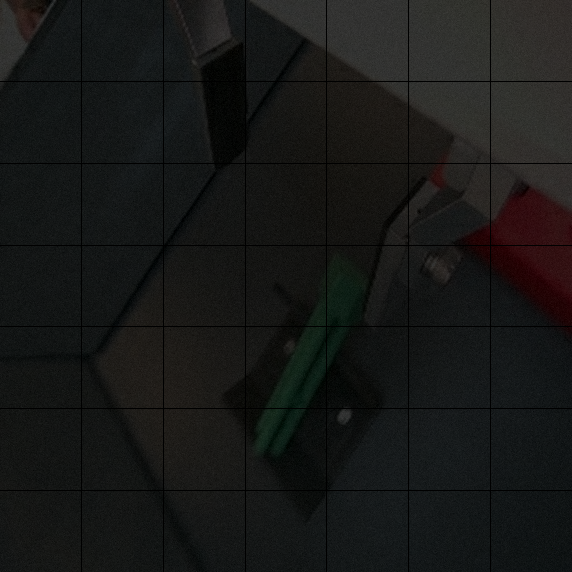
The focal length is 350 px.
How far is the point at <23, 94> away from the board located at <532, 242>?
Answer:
50.8 cm
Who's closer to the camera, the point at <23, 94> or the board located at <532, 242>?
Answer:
The board located at <532, 242>
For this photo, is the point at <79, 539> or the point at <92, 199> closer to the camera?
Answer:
The point at <79, 539>
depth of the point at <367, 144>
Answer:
39.1 cm
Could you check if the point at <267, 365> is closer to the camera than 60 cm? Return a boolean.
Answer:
True
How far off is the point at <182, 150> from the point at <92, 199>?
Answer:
11.4 cm
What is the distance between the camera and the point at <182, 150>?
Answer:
42.4 cm
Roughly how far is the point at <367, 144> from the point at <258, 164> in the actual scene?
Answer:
13.1 cm
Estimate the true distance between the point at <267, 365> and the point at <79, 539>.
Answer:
22.7 cm
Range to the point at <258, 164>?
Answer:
42.9 cm
